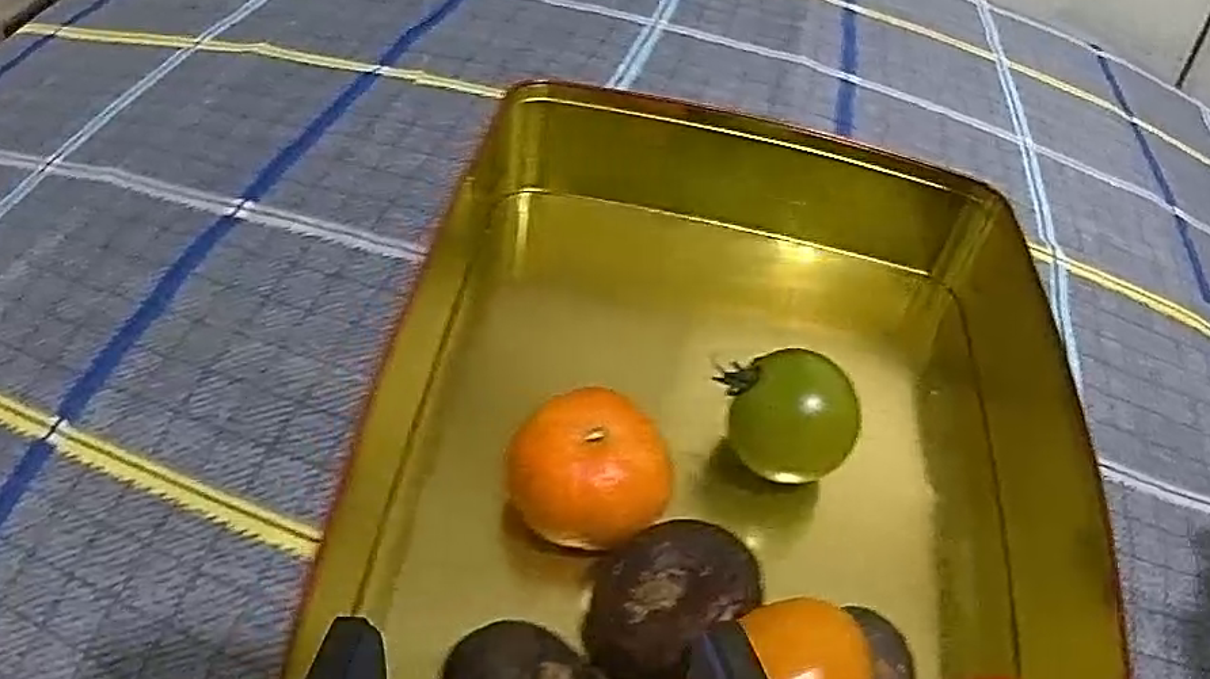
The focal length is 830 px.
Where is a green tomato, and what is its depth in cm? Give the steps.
Pixel: (796, 407)
Endpoints: (782, 350), (802, 481)
Size in pixels = √((802 - 782)² + (481 - 350)²) = 133 px
True size ≈ 3.5 cm
Distance from the camera = focal length · true size / size in pixels = 830 · 3.5 / 133 = 21.8 cm
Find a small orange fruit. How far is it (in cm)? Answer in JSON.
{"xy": [818, 664], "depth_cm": 14.7}
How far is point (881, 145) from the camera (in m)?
0.345
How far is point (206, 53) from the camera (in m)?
0.355
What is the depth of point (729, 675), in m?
0.098
